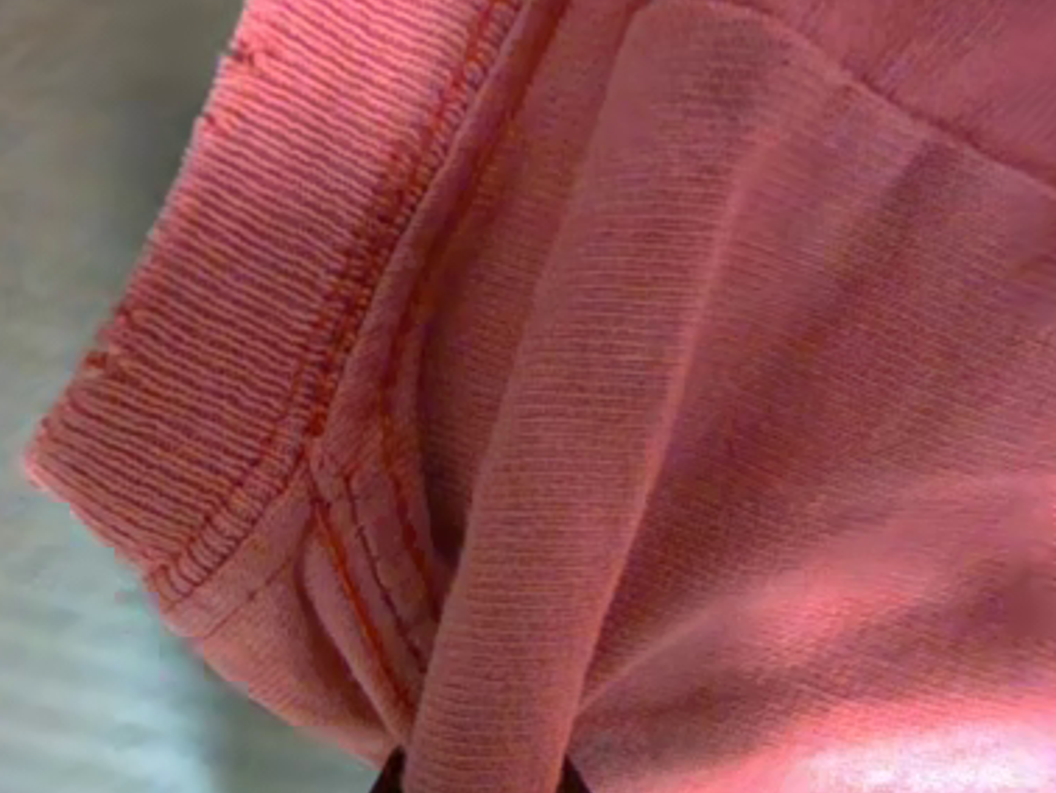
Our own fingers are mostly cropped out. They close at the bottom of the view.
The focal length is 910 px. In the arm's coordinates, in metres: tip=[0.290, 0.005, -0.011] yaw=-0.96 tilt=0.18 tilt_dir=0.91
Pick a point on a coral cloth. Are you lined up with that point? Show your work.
Coral cloth: pixel (501, 774)
Going straight down, the gripper lands at: (470, 790)
Gap right in the picture ≈ 0.004 m
Gap up in the picture ≈ 0.012 m
Picture right, in the arm's axes = (cos(yaw), sin(yaw)) = (cos(-0.96), sin(-0.96)) = (0.574, -0.819)
Picture up, in the arm's axes = (-sin(yaw), cos(yaw)) = (0.819, 0.574)
Move = gap right × picture right + gap up × picture up = 0.004 × (0.574, -0.819) + 0.012 × (0.819, 0.574) = (0.012, 0.004) m
Target = tip + move = (0.290, 0.005) + (0.012, 0.004) = (0.302, 0.009) m
Distance to move = √(0.012² + 0.004²) = 0.013 m
Lined up (within 0.02 m)? 0.013 < 0.02, so yes
